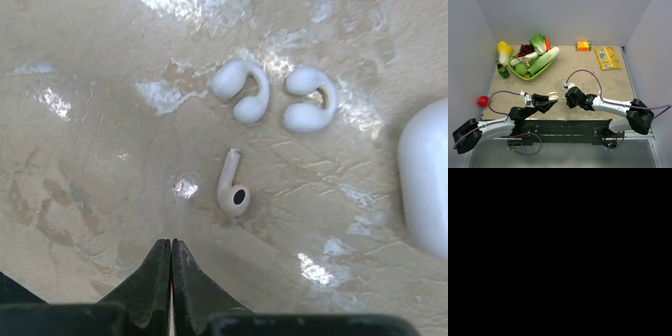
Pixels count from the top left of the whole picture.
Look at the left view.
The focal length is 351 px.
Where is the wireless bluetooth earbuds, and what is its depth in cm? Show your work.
Pixel: (227, 190)
Opposite edges: (233, 148), (233, 217)
Size in the image = 217 - 148 = 69 px
Actual size ~ 3.4 cm
Depth = focal length * actual size / size in the image = 351 * 3.4 / 69 = 17.3 cm
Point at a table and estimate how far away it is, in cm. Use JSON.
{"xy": [17, 120], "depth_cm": 18.8}
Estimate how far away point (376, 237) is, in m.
0.16
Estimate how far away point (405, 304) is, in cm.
16.8
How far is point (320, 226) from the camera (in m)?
0.17
